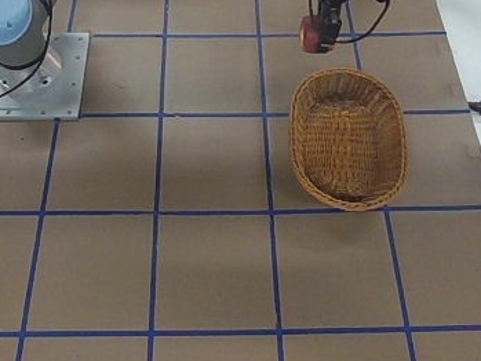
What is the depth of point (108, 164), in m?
1.120
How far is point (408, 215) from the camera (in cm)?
105.7
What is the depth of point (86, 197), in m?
1.085
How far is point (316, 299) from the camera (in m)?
0.975
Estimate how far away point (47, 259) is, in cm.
101.6
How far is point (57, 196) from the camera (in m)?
1.085
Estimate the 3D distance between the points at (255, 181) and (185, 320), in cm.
32.2
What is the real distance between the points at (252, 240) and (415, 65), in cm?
61.2
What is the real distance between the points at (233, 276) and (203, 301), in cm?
7.6
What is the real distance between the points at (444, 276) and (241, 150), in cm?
47.8
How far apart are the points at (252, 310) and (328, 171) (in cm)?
33.4
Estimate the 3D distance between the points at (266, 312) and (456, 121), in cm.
62.2
